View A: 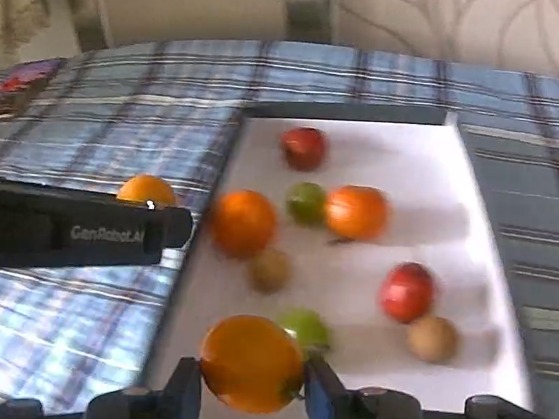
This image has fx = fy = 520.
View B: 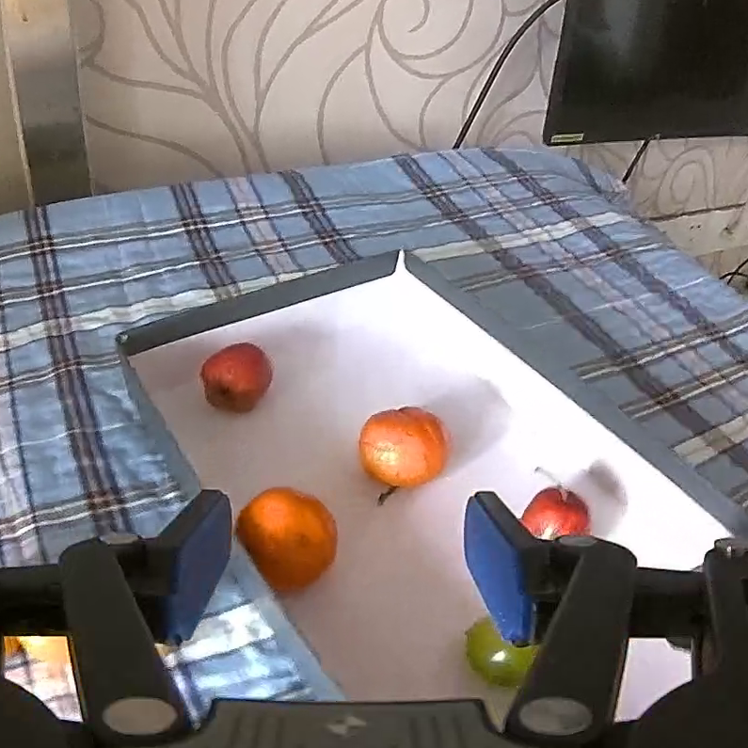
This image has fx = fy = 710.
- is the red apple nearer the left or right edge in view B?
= left
